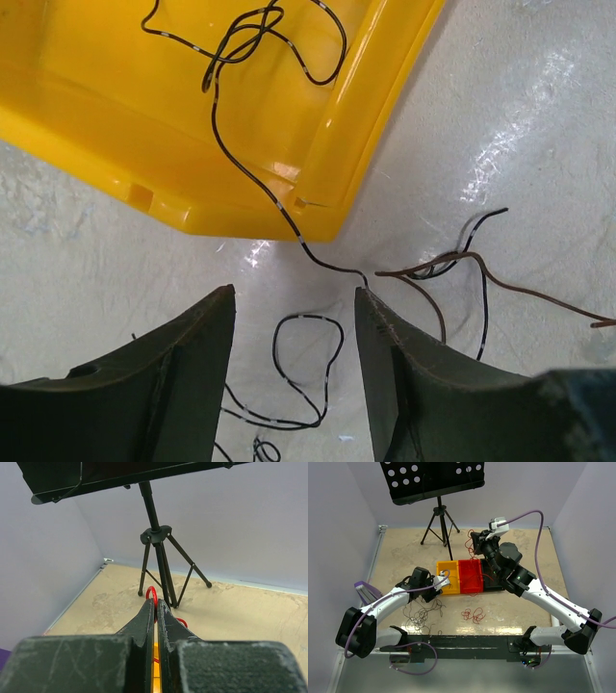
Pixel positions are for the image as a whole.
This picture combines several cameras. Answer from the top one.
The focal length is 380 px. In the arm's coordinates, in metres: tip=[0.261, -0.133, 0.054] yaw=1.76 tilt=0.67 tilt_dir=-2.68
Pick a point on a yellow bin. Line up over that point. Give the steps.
Yellow bin: pixel (116, 116)
Going straight down, the gripper lands at: (313, 268)
Error right in the picture ≈ -0.076 m
Error up in the picture ≈ 0.070 m
Picture right, in the arm's axes = (cos(yaw), sin(yaw)) = (cos(1.76), sin(1.76)) = (-0.188, 0.982)
Picture up, in the arm's axes = (-sin(yaw), cos(yaw)) = (-0.982, -0.188)
Move = error right · picture right + error up · picture up = -0.076 · (-0.188, 0.982) + 0.070 · (-0.982, -0.188) = (-0.054, -0.088) m
Goal = tip + move = (0.261, -0.133) + (-0.054, -0.088) = (0.207, -0.221) m
Distance to move = √((-0.054)² + (-0.088)²) = 0.103 m
Lined up before the move (within 0.02 m)? 0.103 ≥ 0.02, so no
